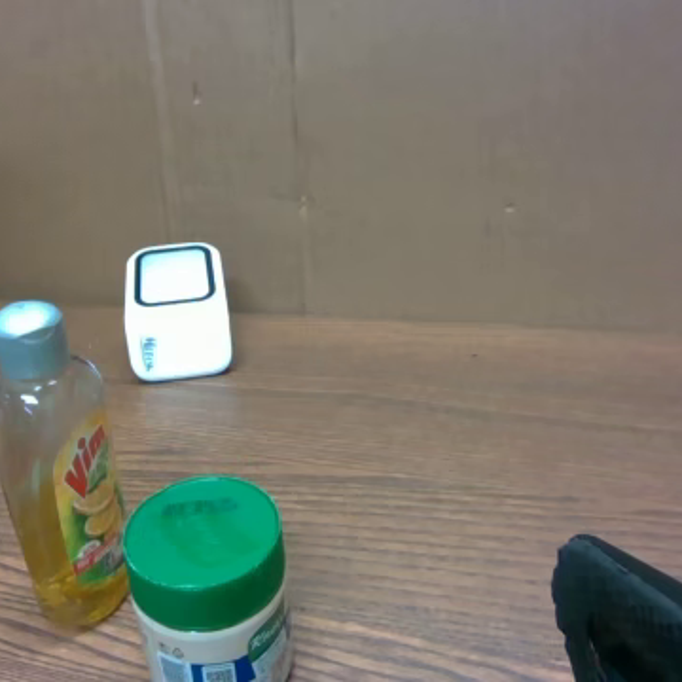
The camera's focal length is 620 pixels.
Query: If the centre marker had to be moved to sit on the green-lidded container at x=205, y=529, should the marker go right or left?
Result: left
Query: Suppose the green-lidded container at x=205, y=529 moved straight down the image without any sideways drift. Would it end up in the left half of the frame?
Result: yes
